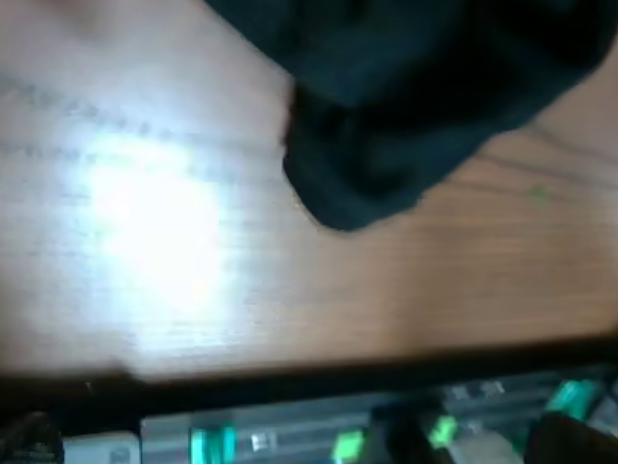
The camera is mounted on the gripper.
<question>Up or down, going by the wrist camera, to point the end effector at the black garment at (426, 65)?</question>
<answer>up</answer>
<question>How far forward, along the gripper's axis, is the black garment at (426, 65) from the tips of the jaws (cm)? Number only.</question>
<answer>8.8</answer>
